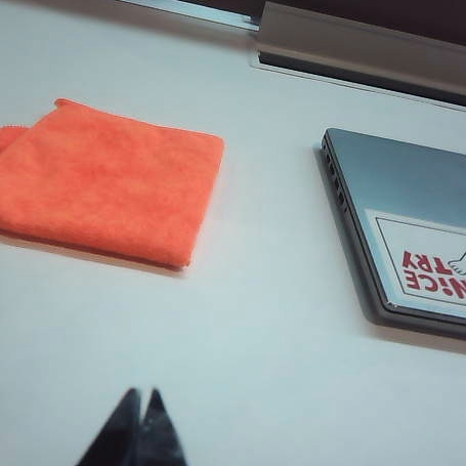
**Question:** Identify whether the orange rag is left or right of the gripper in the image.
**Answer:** Left

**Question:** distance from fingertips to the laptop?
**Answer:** ~34.3 centimeters

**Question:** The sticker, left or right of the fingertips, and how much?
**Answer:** 17.9 centimeters to the right

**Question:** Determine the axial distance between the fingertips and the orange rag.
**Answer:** ~24.0 centimeters

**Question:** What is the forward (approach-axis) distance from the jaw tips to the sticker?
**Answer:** ~20.7 centimeters

